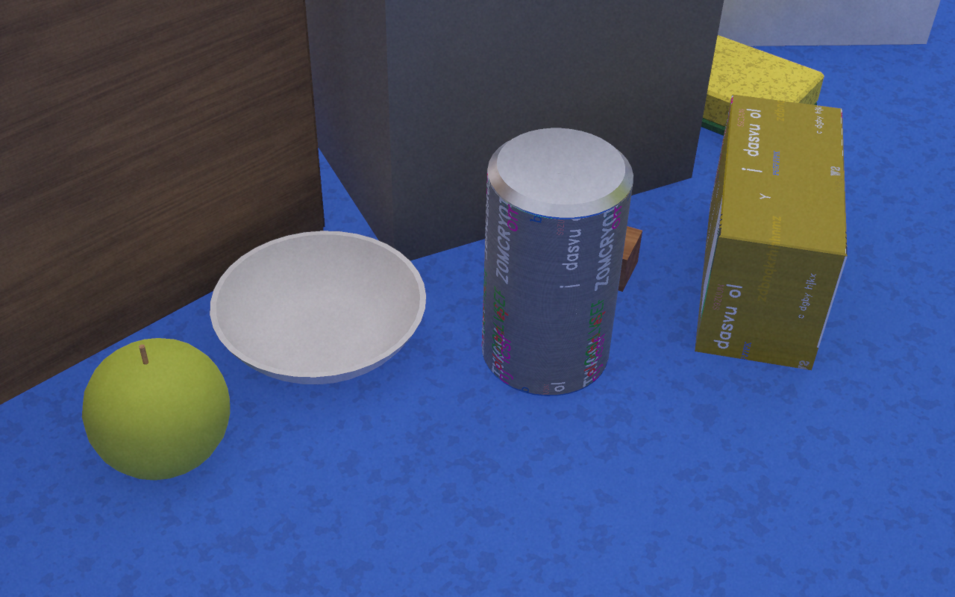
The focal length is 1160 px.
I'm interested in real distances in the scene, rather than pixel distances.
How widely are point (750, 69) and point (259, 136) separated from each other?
34.2cm

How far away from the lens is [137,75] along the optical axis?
529 mm

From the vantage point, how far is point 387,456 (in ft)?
1.81

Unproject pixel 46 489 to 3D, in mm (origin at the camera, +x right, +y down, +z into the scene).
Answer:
(-199, 88, 534)

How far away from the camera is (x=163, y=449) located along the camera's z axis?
505 mm

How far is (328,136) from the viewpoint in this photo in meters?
0.70

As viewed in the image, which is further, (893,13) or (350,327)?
(893,13)

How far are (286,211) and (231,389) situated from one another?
0.374ft

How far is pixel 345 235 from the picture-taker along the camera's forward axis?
2.059 ft

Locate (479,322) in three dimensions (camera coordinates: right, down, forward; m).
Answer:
(0.001, 0.013, 0.622)

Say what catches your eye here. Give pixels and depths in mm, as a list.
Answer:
- box [774, 233]: 557 mm
- can [553, 259]: 517 mm

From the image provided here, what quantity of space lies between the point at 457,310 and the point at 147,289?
163 millimetres

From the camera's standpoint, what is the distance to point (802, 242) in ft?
1.81

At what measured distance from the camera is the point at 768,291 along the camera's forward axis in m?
0.57

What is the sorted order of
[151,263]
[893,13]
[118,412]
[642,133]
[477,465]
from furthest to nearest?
[893,13]
[642,133]
[151,263]
[477,465]
[118,412]

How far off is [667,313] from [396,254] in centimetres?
15.0

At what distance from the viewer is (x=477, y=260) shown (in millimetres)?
659

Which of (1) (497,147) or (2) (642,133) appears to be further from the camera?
(2) (642,133)
